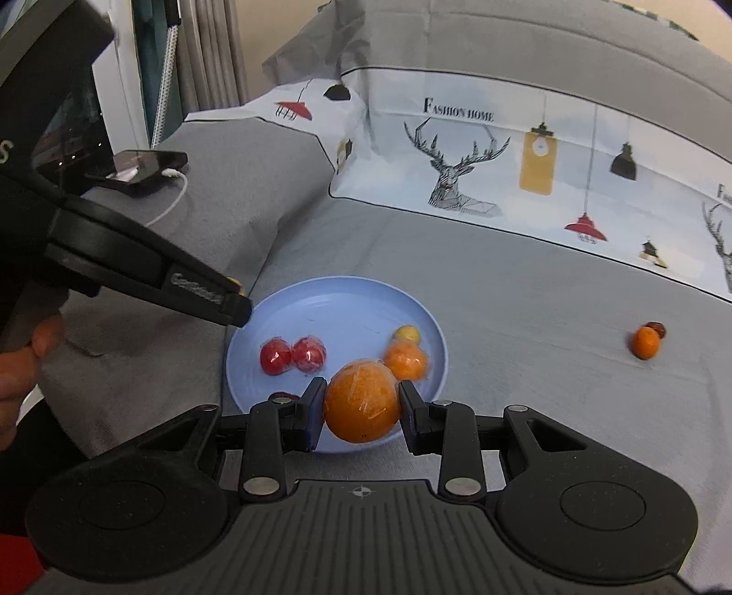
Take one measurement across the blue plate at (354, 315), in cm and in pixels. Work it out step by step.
True size ~ 20.2 cm
Edges: (228, 348), (443, 335)
Apparent size = sqrt((443 - 228)**2 + (348 - 335)**2) = 215 px
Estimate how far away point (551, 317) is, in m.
0.36
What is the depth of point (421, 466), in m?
0.25
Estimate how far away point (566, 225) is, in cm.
49.1
